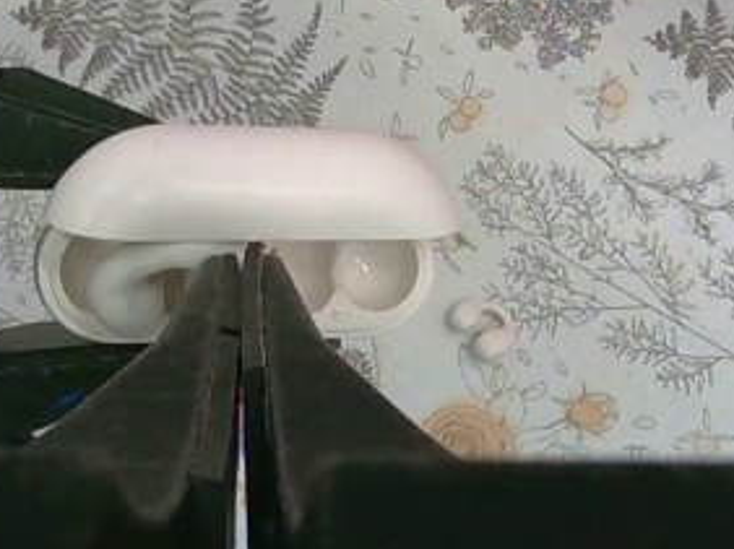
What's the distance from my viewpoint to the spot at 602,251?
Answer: 44.5cm
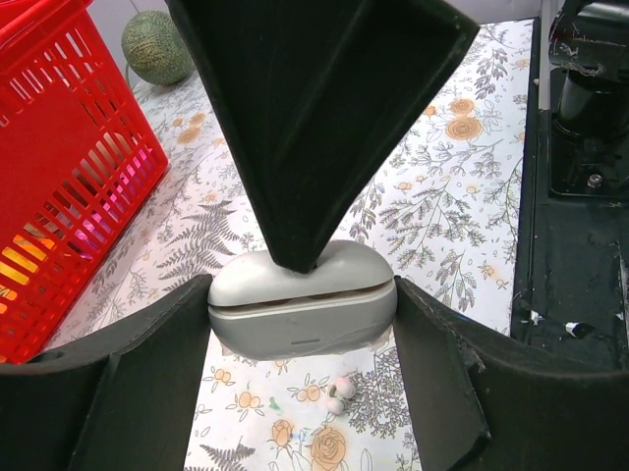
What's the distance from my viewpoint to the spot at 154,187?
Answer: 54.9cm
